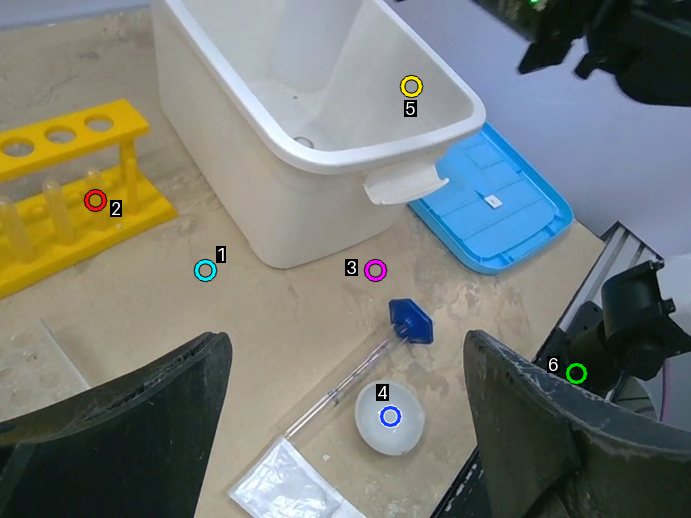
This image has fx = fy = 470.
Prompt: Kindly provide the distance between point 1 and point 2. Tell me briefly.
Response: Looks like 11.2 cm.

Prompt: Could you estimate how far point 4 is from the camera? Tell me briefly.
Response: It's about 40.8 cm away.

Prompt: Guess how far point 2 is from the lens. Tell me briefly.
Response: I'd estimate 40.4 cm.

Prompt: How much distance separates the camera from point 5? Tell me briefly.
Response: 49.9 cm.

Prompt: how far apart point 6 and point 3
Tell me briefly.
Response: I get 24.7 cm.

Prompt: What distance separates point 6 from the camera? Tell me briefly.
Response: I'd estimate 49.2 cm.

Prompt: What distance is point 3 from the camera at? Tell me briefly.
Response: Around 52.0 cm.

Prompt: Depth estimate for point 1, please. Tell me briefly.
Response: Roughly 45.9 cm.

